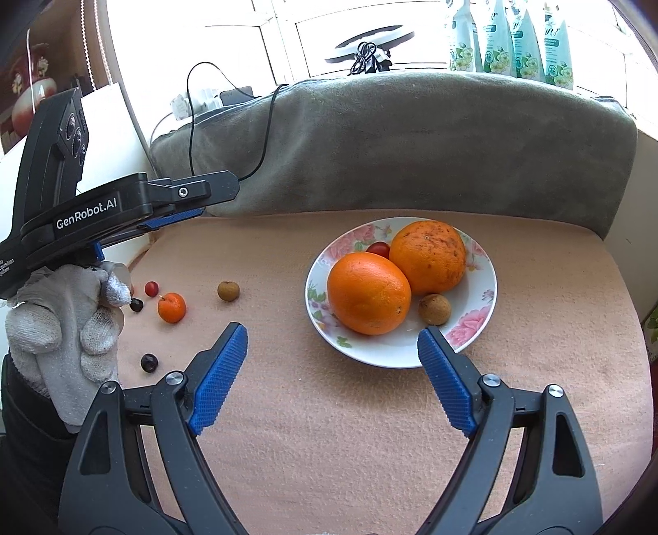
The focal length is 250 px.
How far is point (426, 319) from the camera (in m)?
0.198
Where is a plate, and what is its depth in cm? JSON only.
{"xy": [471, 299], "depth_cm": 19.5}
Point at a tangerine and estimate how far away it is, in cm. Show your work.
Location: (369, 292)
Edge pixels: (329, 272), (406, 314)
Apparent size = sqrt((406 - 329)^2 + (314 - 272)^2) = 88 px
Actual size: about 6.9 cm
Distance from the camera = focal length * actual size / apparent size = 250 * 6.9 / 88 = 19.6 cm
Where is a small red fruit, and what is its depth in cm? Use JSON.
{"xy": [382, 246], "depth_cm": 25.3}
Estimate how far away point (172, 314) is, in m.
0.274
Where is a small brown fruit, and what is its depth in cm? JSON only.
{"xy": [432, 307], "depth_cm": 19.4}
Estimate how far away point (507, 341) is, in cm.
17.3
